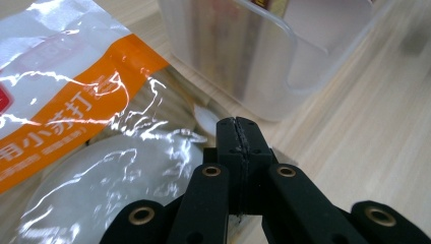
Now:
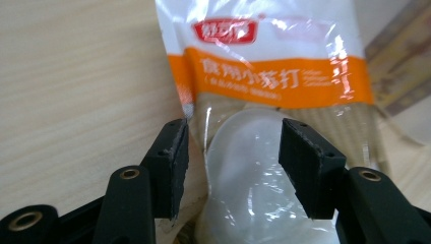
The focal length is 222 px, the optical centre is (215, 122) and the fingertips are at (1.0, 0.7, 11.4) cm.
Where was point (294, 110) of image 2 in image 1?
[106, 128]
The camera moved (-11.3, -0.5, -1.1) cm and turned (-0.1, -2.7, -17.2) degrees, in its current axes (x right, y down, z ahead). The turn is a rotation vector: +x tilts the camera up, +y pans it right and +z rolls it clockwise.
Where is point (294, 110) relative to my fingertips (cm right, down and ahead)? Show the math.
Match in image 1: (106, 128)
Lens distortion: small
With the camera's turn undone = (106, 128) rotated by (0.1, 2.7, 17.2) degrees = (122, 97)
Shift in x = 122 - 294 = -172 px
Pixels from centre = 122 - 215 = -93 px
Depth = (focal length * move right - pixels from centre * move ahead) / shift = (222 * (-11.3) - (-93) * (-1.1)) / (-172) = (-2508.6 - 102.3) / (-172) = -2610.9 / (-172) = 15.2 cm
Right of the camera = (x - centre x) * depth / focal length = (294 - 215) * 15.2 / 222 = 5.4 cm
Down from the camera = (y - centre y) * depth / focal length = (110 - 122) * 15.2 / 222 = -0.8 cm
From the fingertips = (right, down, depth) - fingertips = (5.4, -0.8, 15.2) - (1.0, 0.7, 11.4) = (4.4, -1.5, 3.8) cm
Between the fingers? no
